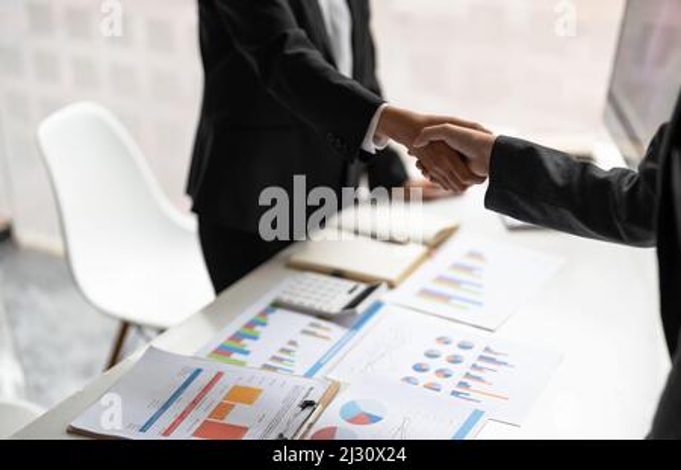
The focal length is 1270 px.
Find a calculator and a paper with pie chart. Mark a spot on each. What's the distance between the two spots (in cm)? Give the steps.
Calculator: at (327, 295), depth ≈ 177.0 cm
Paper with pie chart: at (450, 363), depth ≈ 163.7 cm
Offset across the image ≈ 17.9 cm
Depth offset = 177.0 - 163.7 = 13.3 cm
Total distance = √(offset across the image² + depth offset²) = √(17.9² + 13.3²) = 22.3 cm
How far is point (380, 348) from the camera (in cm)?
166.8
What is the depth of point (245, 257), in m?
2.025
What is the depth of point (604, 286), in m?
1.886
